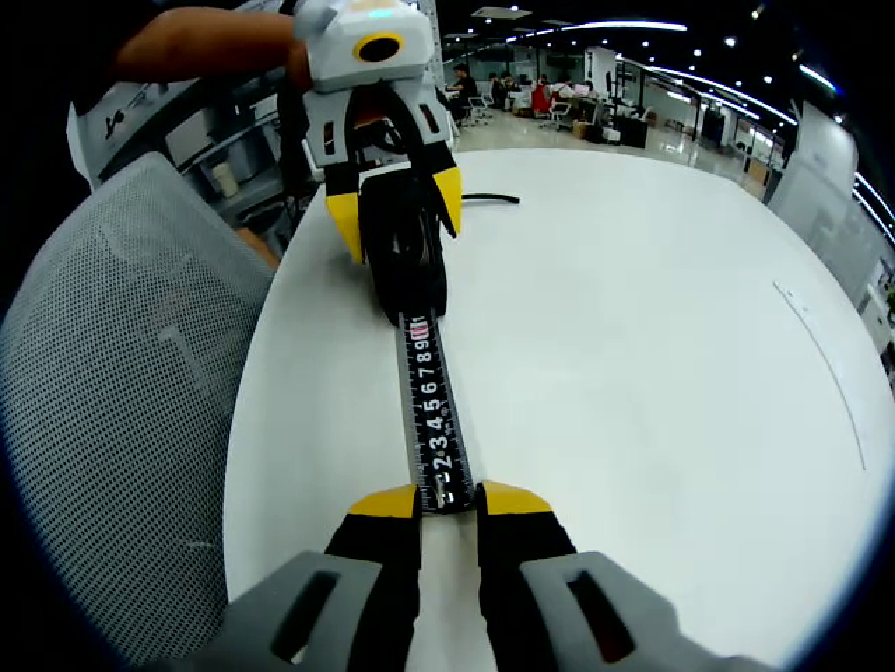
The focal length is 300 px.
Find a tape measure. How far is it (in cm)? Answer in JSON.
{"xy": [437, 447], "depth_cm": 12.3}
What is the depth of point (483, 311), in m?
0.194
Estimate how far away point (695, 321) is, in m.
0.173
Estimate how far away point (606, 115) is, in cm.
287.6
